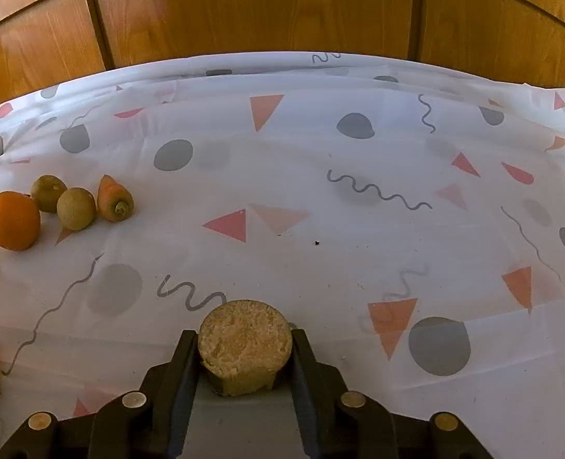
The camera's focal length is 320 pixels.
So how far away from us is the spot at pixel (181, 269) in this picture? 14.8 centimetres
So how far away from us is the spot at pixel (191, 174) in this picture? 20.1 centimetres
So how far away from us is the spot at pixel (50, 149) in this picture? 22.2 centimetres
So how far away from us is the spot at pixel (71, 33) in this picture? 28.5 centimetres
